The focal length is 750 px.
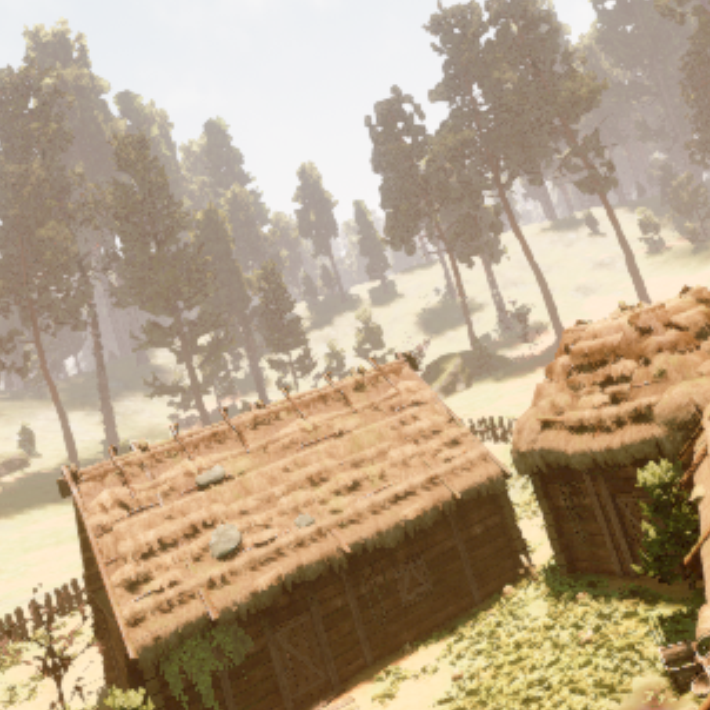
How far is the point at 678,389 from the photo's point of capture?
18.0m

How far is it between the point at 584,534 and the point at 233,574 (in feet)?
32.0

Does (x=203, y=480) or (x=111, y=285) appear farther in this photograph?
(x=111, y=285)

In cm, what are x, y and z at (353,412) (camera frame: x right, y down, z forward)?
(6, 179, 2737)

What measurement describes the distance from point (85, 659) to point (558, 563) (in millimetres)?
19604

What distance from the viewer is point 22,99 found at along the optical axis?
77.7m

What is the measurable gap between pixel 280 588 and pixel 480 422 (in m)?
20.9

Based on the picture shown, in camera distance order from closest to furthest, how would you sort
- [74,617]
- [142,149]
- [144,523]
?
[144,523]
[74,617]
[142,149]

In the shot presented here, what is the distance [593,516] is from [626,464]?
266 centimetres

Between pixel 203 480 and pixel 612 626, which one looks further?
pixel 203 480

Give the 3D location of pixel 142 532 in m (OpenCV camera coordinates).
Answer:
(-5.99, 4.81, 23.31)

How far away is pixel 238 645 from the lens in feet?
73.2

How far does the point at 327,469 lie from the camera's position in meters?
25.4

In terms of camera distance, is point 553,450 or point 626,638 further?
point 553,450

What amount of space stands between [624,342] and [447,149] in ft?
182

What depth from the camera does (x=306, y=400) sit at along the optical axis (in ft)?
90.4

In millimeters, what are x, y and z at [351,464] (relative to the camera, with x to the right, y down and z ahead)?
(-12, 3329, 25734)

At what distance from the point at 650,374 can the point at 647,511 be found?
3.87 m

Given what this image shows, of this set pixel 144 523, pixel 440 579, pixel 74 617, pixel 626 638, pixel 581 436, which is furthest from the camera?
pixel 74 617

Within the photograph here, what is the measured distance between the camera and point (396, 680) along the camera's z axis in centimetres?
2155

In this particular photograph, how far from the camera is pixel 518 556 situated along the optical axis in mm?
25936

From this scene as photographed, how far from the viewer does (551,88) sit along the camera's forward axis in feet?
244

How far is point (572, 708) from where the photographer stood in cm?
1574
